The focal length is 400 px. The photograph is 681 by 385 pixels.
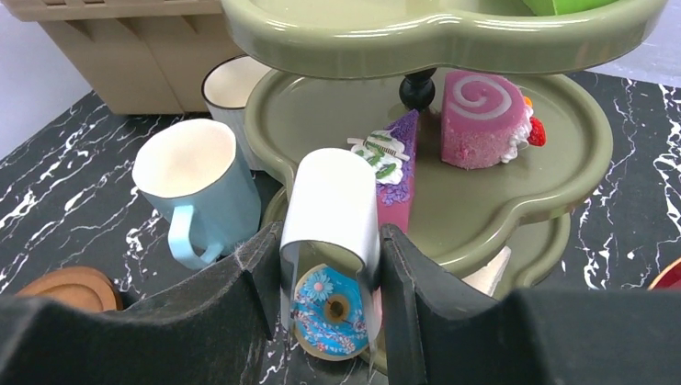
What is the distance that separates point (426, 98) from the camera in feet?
0.834

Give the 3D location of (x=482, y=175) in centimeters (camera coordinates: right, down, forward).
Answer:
(8.8, -1.0, 24.2)

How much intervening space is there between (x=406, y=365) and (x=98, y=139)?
0.553 m

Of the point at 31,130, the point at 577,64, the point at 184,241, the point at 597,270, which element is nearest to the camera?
the point at 577,64

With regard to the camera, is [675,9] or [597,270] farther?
[675,9]

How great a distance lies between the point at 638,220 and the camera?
0.356 m

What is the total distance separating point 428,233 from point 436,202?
0.022 m

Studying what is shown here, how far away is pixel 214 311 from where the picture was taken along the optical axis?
2.85 inches

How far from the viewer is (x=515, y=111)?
230mm

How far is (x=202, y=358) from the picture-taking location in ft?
0.202

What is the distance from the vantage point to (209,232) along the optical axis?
1.072ft

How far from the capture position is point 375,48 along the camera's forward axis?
13.4 centimetres

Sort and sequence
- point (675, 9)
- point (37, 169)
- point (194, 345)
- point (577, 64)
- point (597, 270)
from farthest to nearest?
point (37, 169)
point (675, 9)
point (597, 270)
point (577, 64)
point (194, 345)

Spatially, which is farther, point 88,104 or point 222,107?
point 88,104

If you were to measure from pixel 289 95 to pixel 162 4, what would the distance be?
6.39 inches

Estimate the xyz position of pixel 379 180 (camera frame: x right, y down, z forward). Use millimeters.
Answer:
(20, -6, 206)

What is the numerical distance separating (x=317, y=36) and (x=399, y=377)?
10.7 cm

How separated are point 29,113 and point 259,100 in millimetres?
465

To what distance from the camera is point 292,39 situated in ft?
0.452

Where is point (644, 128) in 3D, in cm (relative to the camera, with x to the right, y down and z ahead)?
(33.3, -7.0, 42.1)

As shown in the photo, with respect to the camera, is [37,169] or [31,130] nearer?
[37,169]

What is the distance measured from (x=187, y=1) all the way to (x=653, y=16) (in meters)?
0.348

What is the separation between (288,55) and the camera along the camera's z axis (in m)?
0.142
